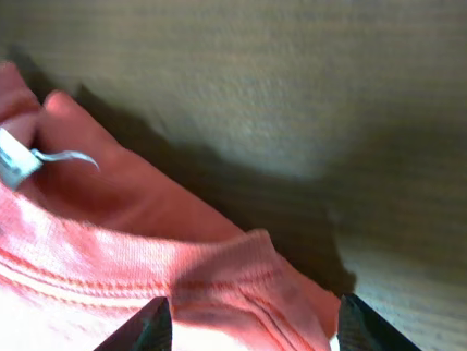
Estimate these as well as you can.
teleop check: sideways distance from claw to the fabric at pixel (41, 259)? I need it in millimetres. left by 75mm
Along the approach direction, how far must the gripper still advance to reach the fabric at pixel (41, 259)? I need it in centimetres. around 3.1cm
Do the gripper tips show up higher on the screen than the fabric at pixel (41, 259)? no
